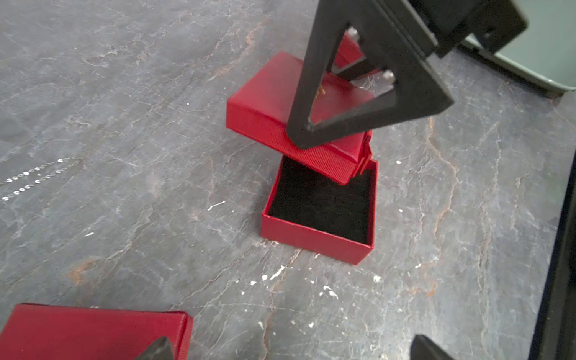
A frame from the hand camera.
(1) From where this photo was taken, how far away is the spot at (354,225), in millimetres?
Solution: 195 millimetres
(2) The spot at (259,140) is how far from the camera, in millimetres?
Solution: 166 millimetres
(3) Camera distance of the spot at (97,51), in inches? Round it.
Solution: 12 inches
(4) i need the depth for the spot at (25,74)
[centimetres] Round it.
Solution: 27 centimetres
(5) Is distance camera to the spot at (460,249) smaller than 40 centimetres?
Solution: yes
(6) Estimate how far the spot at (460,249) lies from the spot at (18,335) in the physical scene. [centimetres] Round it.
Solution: 30 centimetres
